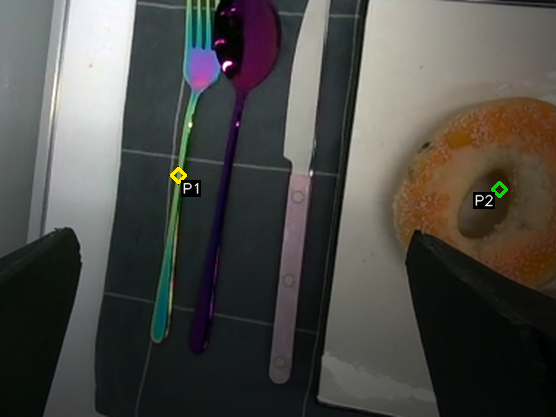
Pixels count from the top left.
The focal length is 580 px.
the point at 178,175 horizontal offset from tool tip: left: 0.04 metres
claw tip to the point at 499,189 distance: 0.16 metres
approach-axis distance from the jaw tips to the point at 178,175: 0.14 metres
